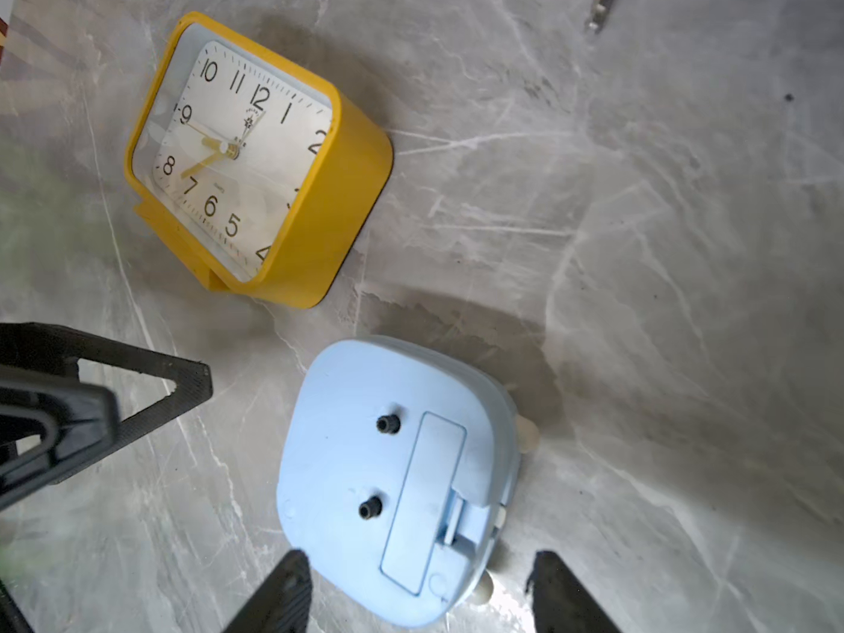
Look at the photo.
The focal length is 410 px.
**Question:** If arms enter from the left and right edges of the photo and the nearer arm always does the grasp, should the right arm take the yellow alarm clock?
**Answer:** No

**Question:** If you ran np.fliplr on the photo, which side would the yellow alarm clock appear on, right or left?
**Answer:** Right

**Question:** Is it a mistake to try to cover the yellow alarm clock with a cloth cut exactly to the outline of the rectangular battery cover located at (424, 494)?
**Answer:** Yes

**Question:** If each had a box made to fit it snugly and you swapped their boxes, which would not fit in its new box, the rectangular battery cover located at (424, 494) or the yellow alarm clock?
**Answer:** The yellow alarm clock

